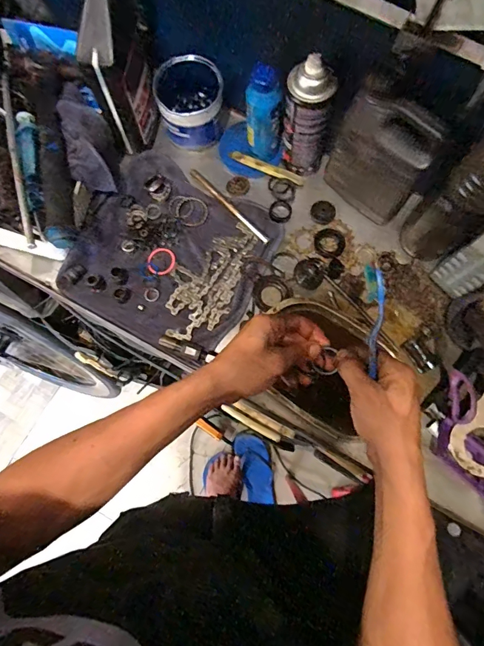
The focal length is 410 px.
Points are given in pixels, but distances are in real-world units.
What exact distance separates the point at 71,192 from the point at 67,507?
40.8cm

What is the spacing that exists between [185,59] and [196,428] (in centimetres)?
102.7

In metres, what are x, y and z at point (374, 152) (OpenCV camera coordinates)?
(0.173, -0.223, 0.533)

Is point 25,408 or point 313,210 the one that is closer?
point 313,210

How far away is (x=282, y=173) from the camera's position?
65.3cm

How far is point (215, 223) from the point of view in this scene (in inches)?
25.00

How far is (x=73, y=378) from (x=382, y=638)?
118.6 centimetres

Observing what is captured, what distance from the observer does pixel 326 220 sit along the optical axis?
2.089ft

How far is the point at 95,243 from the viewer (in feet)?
2.035

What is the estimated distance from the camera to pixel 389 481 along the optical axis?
1.235ft

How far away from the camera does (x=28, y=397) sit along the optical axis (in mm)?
1400

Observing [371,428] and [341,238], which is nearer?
[371,428]

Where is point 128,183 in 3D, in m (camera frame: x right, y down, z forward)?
(-0.181, -0.223, 0.651)

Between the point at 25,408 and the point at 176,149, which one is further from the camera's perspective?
the point at 25,408

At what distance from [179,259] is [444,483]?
50.1cm

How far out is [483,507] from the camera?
0.540 m

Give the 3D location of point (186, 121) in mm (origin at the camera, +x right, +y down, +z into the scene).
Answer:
(-85, -307, 622)

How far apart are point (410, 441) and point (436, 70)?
15.38 inches

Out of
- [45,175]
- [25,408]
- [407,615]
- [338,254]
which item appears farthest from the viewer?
[25,408]

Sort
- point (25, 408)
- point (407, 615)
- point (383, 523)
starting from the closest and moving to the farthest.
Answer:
1. point (407, 615)
2. point (383, 523)
3. point (25, 408)

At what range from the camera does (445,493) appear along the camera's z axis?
574mm

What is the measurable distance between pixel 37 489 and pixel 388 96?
54.7cm

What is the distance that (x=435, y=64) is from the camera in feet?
1.429
